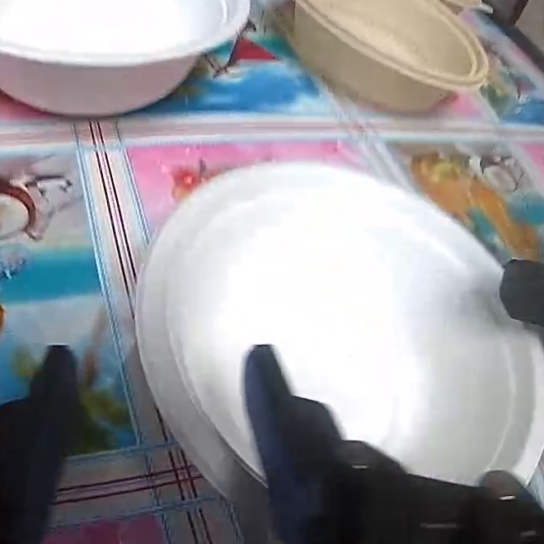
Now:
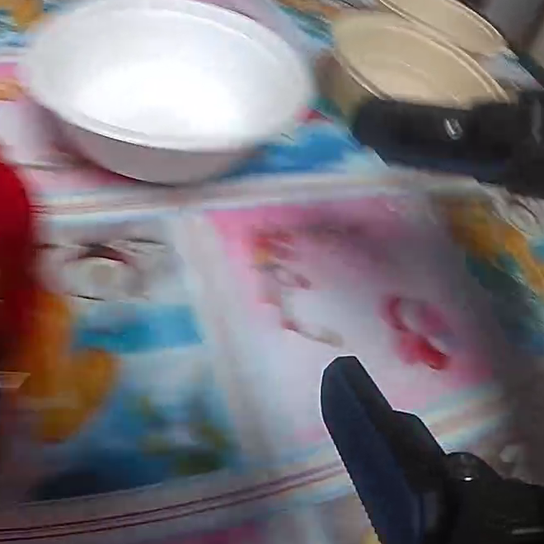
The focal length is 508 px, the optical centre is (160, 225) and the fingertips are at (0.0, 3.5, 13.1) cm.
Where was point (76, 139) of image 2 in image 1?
out of view
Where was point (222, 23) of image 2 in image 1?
out of view
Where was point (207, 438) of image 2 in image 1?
[96, 408]
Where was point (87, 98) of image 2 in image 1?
[0, 22]
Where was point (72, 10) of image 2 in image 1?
out of view
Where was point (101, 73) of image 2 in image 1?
out of view
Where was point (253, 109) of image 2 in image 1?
[181, 32]
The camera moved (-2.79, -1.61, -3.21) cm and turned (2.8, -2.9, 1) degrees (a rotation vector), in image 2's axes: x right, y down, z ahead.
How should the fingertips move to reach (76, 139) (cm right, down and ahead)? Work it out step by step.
Same point in image 1: out of view, so can't triangulate
Depth by eye ≈ 24.1 cm
Right of the camera ≈ -4.1 cm
Down from the camera ≈ -4.2 cm
Offset = (right, down, depth) - fingertips = (-4.1, -4.2, 24.1) - (0.0, 3.5, 13.1) = (-4.1, -7.7, 11.0) cm
Would the fingertips close on that exact spot? no
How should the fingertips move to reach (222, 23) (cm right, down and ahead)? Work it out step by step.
Same point in image 1: out of view, so can't triangulate
Depth by eye ≈ 29.6 cm
Right of the camera ≈ 3.8 cm
Down from the camera ≈ -12.6 cm
Offset = (right, down, depth) - fingertips = (3.8, -12.6, 29.6) - (0.0, 3.5, 13.1) = (3.8, -16.1, 16.5) cm
Would the fingertips close on that exact spot? no
